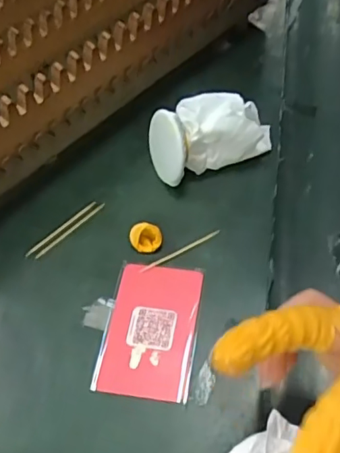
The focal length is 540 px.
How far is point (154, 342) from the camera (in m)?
0.337
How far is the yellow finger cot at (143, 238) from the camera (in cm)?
36.5
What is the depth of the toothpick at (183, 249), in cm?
36.6
